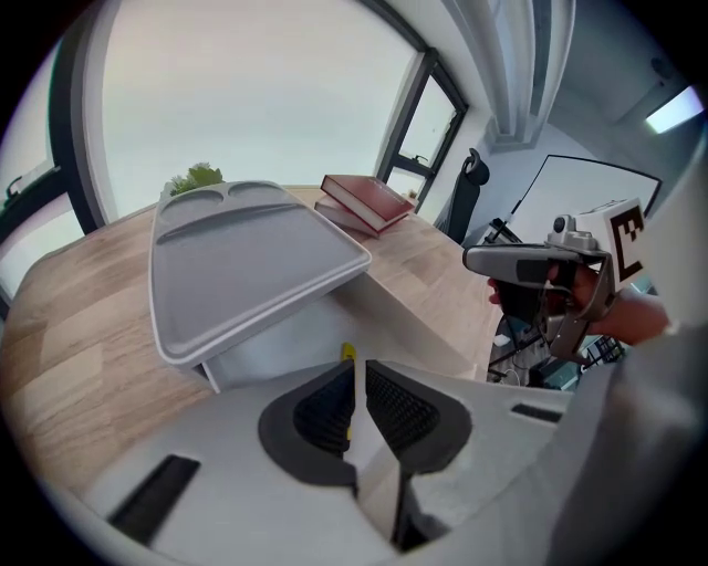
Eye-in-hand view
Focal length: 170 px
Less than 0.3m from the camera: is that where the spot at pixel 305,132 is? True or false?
false

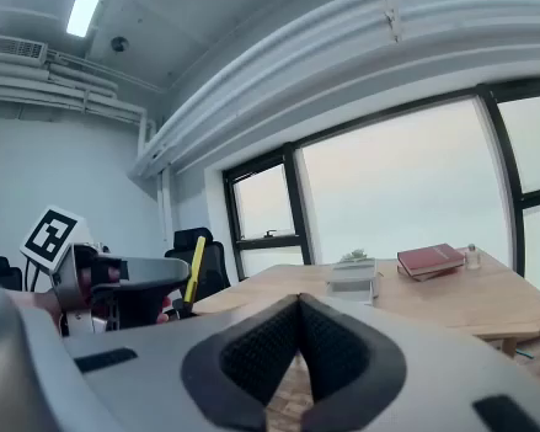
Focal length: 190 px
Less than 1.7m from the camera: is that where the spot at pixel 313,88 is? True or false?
true

